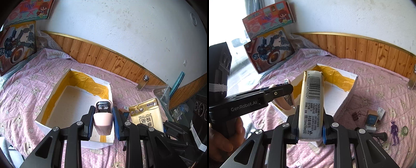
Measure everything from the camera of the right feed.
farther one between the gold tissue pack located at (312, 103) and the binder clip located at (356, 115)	The binder clip.
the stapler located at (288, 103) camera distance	16.8 cm.
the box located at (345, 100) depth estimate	26.5 cm.
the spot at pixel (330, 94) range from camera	45.2 cm.
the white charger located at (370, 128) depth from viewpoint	25.5 cm.
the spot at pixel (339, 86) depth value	46.2 cm.
